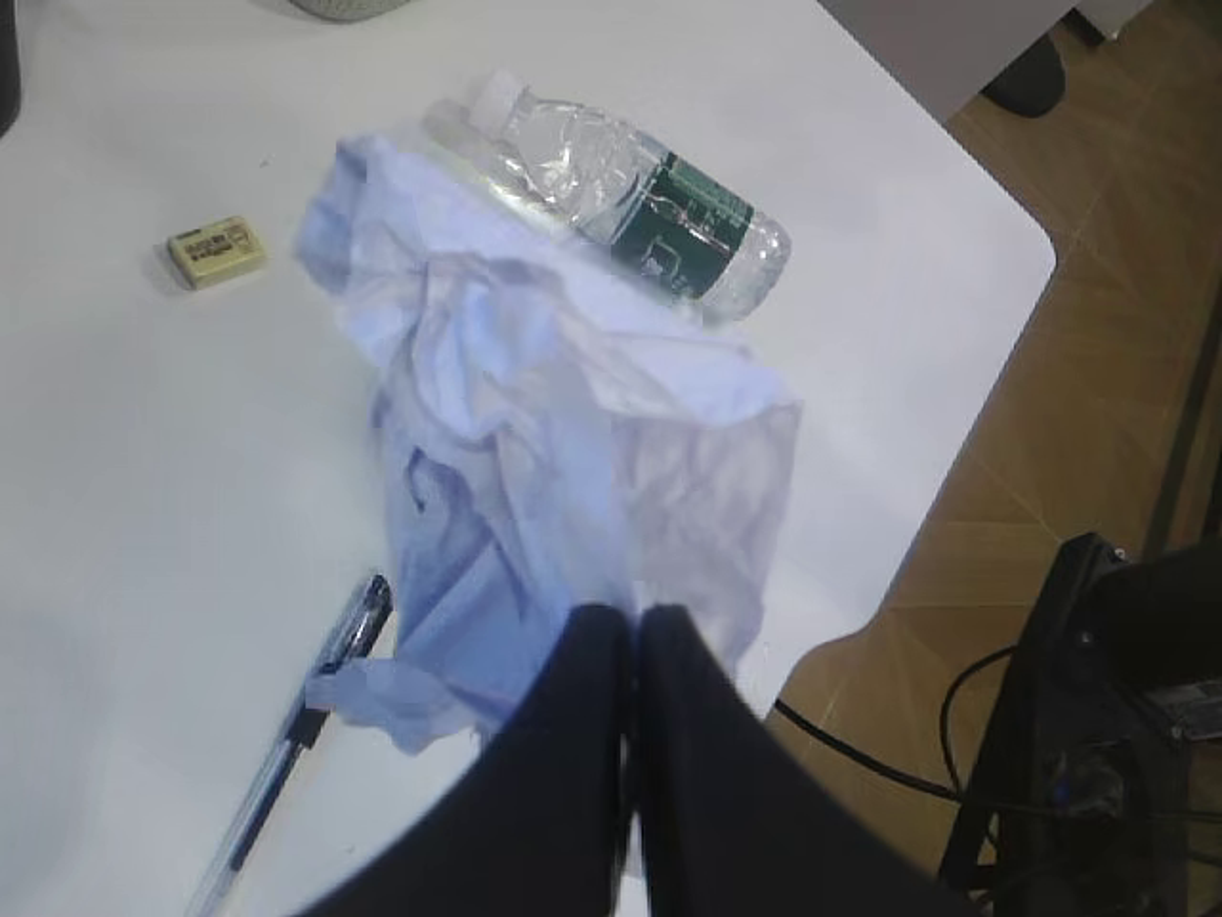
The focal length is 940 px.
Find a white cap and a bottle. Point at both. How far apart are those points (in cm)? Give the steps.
White cap: pixel (503, 90), depth ≈ 48.2 cm
Bottle: pixel (596, 170), depth ≈ 48.3 cm
Difference across the image ≈ 6.2 cm
Depth difference = 48.3 − 48.2 = 0.1 cm
Distance = √(difference across the image² + depth difference²) = √(6.2² + 0.1²) = 6.2 cm
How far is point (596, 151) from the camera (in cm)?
48.0
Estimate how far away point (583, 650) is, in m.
0.104
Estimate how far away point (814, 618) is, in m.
0.471
